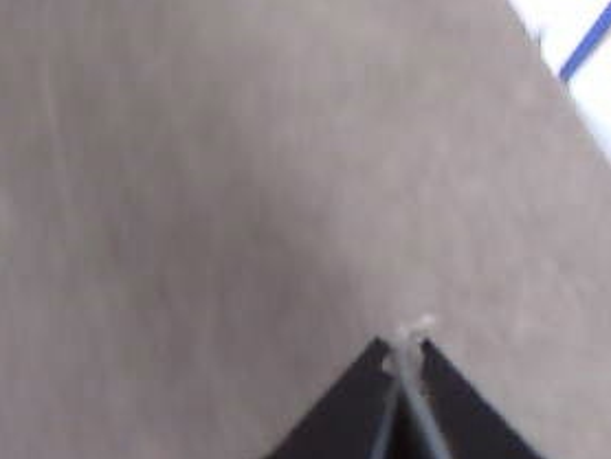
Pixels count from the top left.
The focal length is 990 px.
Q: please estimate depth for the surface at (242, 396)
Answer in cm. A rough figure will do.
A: 44
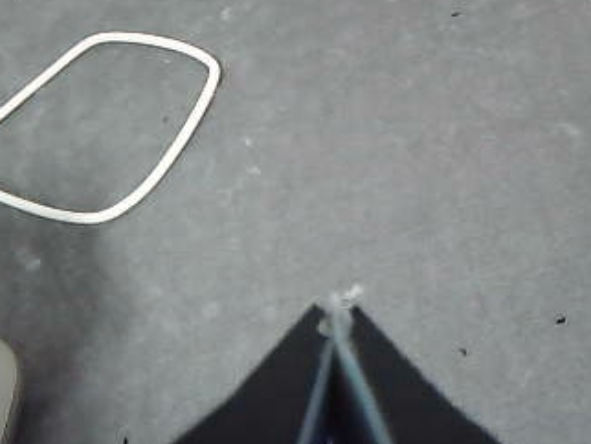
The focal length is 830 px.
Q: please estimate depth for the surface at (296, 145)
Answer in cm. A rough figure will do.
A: 55
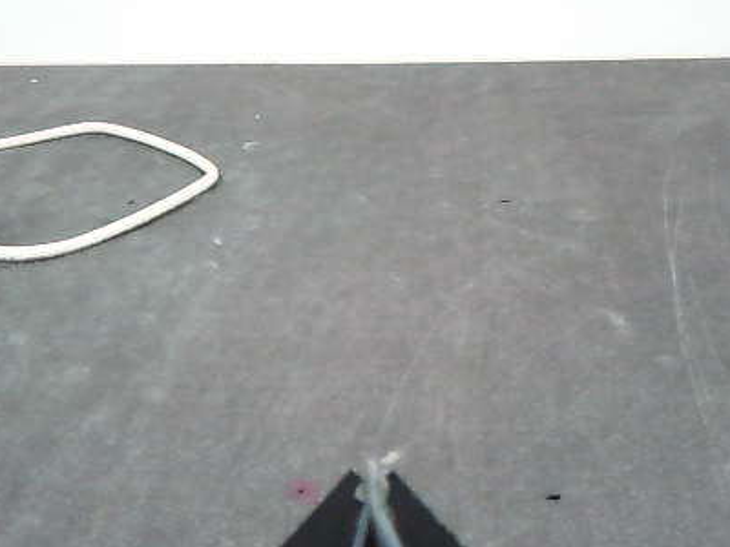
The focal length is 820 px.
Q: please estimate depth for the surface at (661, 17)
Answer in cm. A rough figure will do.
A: 70
